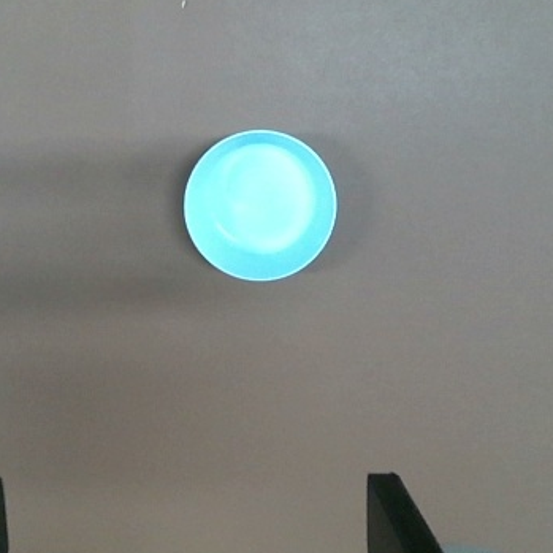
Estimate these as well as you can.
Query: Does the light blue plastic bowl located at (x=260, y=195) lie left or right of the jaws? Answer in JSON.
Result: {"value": "right"}
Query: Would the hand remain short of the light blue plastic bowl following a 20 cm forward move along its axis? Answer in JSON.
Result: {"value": true}
